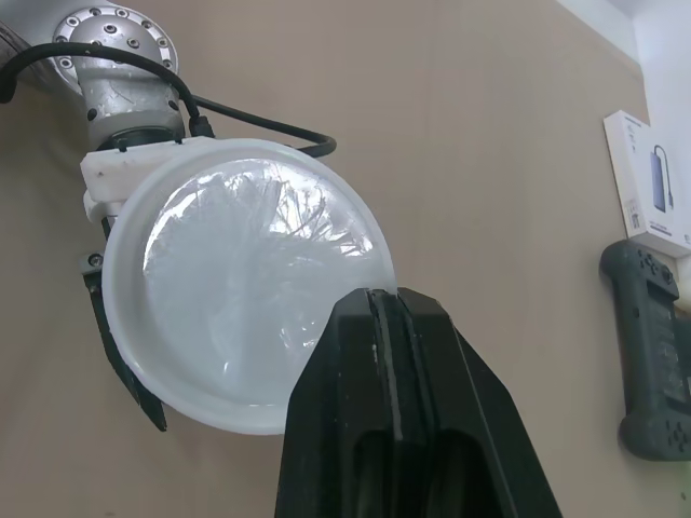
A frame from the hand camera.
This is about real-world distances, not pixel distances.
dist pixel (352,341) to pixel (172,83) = 208 millimeters
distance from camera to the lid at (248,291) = 106 millimeters
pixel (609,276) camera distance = 486 millimeters
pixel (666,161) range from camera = 608 millimeters
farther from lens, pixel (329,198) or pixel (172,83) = pixel (172,83)
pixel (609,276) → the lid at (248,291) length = 501 millimeters
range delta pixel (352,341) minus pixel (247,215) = -37 millimeters
